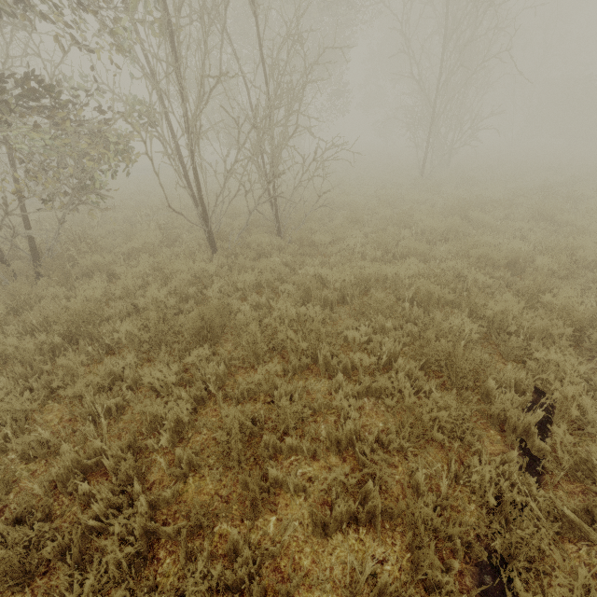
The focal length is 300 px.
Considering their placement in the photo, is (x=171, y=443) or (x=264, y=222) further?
(x=264, y=222)

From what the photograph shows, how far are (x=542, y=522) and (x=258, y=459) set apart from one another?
2.46m

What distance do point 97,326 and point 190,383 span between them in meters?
2.20

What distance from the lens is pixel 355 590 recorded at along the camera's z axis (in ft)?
7.03

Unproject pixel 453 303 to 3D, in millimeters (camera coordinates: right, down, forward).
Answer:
(2915, 96, 5602)

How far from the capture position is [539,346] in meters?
4.12

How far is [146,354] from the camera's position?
14.4ft

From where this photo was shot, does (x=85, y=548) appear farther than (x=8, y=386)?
No

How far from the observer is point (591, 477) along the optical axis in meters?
2.71

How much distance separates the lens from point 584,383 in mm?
3227

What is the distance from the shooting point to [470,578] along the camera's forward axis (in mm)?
2270

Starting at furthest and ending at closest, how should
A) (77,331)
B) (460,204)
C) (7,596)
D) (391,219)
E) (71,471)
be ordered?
(460,204), (391,219), (77,331), (71,471), (7,596)

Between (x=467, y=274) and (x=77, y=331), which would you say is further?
(x=467, y=274)

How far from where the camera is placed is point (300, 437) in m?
3.34

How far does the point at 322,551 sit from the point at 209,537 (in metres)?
0.92

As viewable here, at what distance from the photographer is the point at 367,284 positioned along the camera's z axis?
6.05 meters

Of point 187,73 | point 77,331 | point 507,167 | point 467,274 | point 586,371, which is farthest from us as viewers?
point 507,167

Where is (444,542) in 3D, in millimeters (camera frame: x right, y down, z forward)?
(1111, 1856, 2271)

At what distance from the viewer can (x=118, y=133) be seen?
7.15 meters

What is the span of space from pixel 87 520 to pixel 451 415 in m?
3.36

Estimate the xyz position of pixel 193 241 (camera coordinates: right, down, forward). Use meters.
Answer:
(-2.90, -1.59, 8.26)
